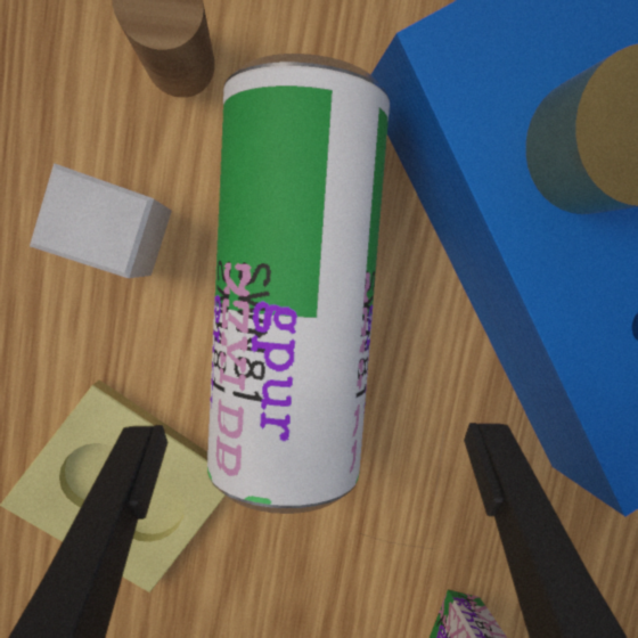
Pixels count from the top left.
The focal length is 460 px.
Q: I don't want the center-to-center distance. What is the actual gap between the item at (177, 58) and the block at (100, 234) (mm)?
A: 39
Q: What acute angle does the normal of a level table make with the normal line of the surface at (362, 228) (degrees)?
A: 40
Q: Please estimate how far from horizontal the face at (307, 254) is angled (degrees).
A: 2
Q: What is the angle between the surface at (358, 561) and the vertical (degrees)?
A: 90
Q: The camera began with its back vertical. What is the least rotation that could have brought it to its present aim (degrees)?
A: 79
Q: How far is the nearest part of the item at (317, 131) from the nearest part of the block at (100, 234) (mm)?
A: 19
